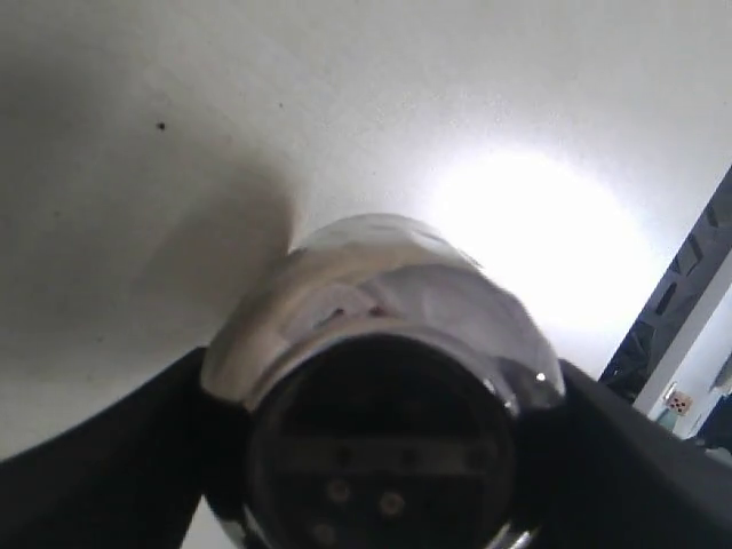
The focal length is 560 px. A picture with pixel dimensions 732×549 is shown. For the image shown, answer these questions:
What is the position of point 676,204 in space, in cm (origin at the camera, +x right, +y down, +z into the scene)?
(22.4, -3.4, 41.0)

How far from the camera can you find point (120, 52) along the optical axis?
10.5 centimetres

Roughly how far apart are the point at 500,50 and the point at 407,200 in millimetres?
57

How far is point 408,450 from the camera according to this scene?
0.086 m

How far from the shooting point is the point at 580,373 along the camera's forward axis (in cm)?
10.9

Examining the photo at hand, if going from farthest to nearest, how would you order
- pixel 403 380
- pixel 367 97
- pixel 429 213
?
1. pixel 429 213
2. pixel 367 97
3. pixel 403 380

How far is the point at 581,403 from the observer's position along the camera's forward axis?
9.7 cm

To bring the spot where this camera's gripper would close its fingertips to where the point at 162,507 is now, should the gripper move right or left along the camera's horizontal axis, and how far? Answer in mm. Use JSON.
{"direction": "left", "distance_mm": 33}

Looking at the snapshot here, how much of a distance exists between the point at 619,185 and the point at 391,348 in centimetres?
27.5

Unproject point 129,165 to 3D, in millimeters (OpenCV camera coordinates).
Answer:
(-48, -18, 116)

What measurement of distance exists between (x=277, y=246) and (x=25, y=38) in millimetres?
77

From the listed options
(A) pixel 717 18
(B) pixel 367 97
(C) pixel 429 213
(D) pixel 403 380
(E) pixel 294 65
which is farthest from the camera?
(A) pixel 717 18

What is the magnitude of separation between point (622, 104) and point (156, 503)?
0.265 metres

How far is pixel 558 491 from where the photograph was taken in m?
0.104

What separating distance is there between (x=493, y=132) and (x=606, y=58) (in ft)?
0.244

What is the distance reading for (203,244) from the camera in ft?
0.450

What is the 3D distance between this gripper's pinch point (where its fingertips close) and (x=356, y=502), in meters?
0.034

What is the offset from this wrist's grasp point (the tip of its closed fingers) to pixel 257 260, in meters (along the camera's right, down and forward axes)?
(-0.031, -0.031, 0.033)

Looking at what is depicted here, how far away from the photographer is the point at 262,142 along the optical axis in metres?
0.137

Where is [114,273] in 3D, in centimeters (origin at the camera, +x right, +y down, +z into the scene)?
(-5.5, 0.5, 12.5)

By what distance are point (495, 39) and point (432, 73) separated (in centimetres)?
2.9

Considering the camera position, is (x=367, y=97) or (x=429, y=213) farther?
(x=429, y=213)

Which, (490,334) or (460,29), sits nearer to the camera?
(490,334)

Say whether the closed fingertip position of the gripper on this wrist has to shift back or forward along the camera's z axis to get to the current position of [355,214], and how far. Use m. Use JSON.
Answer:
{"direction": "forward", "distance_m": 0.052}

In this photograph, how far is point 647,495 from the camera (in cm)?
7.5

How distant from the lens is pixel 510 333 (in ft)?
0.296

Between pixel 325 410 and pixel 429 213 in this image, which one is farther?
pixel 429 213
